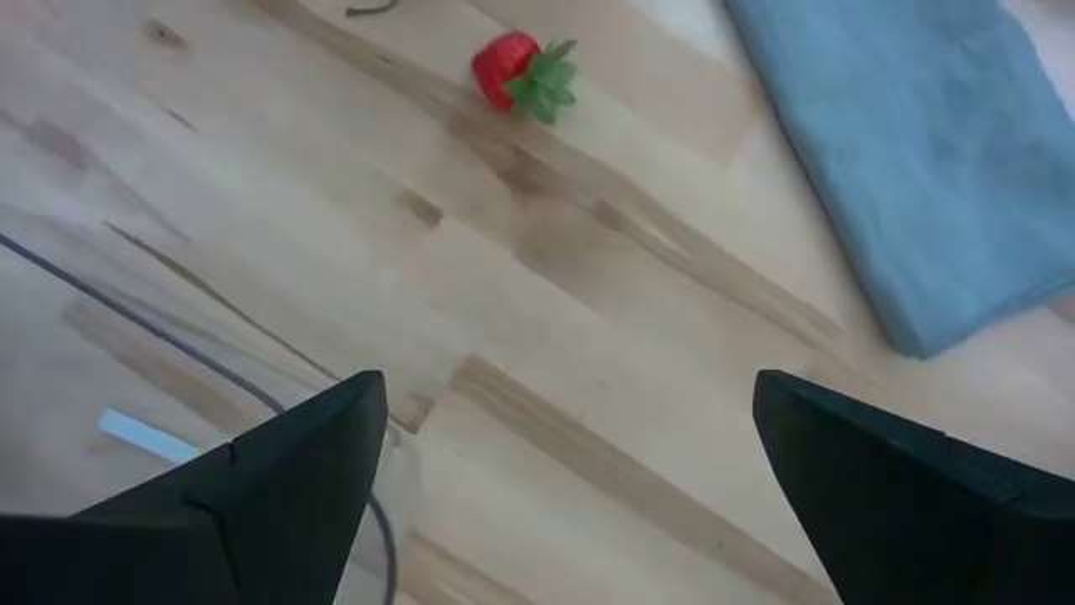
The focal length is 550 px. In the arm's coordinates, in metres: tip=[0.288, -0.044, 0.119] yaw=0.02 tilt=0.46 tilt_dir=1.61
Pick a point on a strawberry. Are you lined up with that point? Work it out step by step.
Strawberry: at (523, 73)
Going straight down, the gripper lands at: (563, 374)
Error right in the image ≈ -0.018 m
Error up in the image ≈ 0.124 m
Image right, in the arm's axes = (cos(yaw), sin(yaw)) = (cos(0.02), sin(0.02)) = (1.000, 0.020)
Image up, in the arm's axes = (-sin(yaw), cos(yaw)) = (-0.020, 1.000)
Move = error right × image right + error up × image up = -0.018 × (1.000, 0.020) + 0.124 × (-0.020, 1.000) = (-0.020, 0.124) m
Target = tip + move = (0.288, -0.044) + (-0.020, 0.124) = (0.268, 0.080) m
Distance to move = √((-0.020)² + 0.124²) = 0.126 m
Lined up (within 0.02 m)? 0.126 ≥ 0.02, so no
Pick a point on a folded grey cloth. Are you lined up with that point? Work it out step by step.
Folded grey cloth: at (941, 152)
Going straight down, the gripper lands at: (563, 374)
Error right in the image ≈ 0.175 m
Error up in the image ≈ 0.103 m
Image right, in the arm's axes = (cos(yaw), sin(yaw)) = (cos(0.02), sin(0.02)) = (1.000, 0.020)
Image up, in the arm's axes = (-sin(yaw), cos(yaw)) = (-0.020, 1.000)
Move = error right × image right + error up × image up = 0.175 × (1.000, 0.020) + 0.103 × (-0.020, 1.000) = (0.173, 0.106) m
Target = tip + move = (0.288, -0.044) + (0.173, 0.106) = (0.461, 0.062) m
Distance to move = √(0.173² + 0.106²) = 0.203 m
Lined up (within 0.02 m)? 0.203 ≥ 0.02, so no
